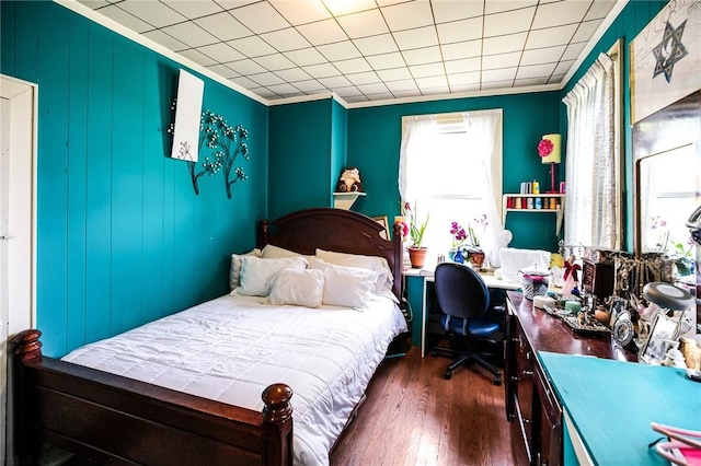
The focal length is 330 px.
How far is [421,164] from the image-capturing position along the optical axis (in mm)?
3627

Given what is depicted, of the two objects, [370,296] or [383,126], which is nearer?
[370,296]

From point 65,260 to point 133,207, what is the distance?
0.55 m

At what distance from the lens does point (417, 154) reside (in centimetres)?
362

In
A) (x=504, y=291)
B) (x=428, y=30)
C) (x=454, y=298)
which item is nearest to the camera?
(x=428, y=30)

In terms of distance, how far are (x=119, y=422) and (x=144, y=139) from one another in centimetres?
186

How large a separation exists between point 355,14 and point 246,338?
6.90ft

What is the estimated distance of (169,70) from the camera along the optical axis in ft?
8.42

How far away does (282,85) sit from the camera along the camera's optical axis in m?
3.29

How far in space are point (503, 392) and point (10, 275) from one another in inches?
126

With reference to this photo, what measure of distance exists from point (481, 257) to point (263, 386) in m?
2.55

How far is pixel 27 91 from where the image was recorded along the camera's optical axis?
5.67 ft

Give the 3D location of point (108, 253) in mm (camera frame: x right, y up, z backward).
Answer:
(-1589, -133, -2170)

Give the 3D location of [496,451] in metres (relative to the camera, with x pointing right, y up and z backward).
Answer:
(0.84, -1.26, -1.90)

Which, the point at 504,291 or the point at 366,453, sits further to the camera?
the point at 504,291

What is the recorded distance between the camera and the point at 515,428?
2.09 m

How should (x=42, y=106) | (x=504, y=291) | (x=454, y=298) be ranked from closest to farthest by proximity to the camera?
(x=42, y=106) → (x=454, y=298) → (x=504, y=291)

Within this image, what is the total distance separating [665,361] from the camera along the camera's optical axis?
3.54 feet

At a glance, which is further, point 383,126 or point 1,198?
point 383,126

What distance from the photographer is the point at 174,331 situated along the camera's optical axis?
2105mm

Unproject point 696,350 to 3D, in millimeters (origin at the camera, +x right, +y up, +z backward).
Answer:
(1083, -369, -1033)

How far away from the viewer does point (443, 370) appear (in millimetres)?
2898

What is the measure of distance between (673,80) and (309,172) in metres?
2.88
